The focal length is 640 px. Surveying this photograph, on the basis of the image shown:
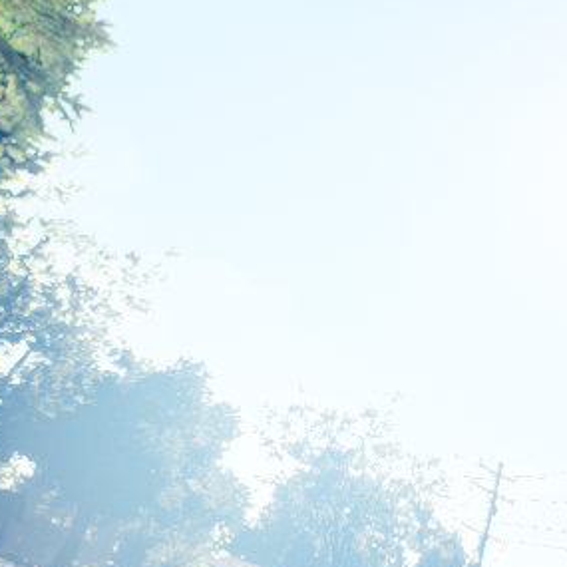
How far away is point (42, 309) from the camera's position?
55.1m

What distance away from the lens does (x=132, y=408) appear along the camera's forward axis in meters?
69.8

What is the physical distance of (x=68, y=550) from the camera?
66.6 m

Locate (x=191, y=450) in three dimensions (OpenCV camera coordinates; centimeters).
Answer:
(-1106, 2151, 7898)

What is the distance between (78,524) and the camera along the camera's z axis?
6812 centimetres

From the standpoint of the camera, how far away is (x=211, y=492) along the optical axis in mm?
71309

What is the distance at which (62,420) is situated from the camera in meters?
62.0

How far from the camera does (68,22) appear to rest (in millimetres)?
6496

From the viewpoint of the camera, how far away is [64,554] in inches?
2616

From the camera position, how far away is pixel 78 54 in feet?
52.6
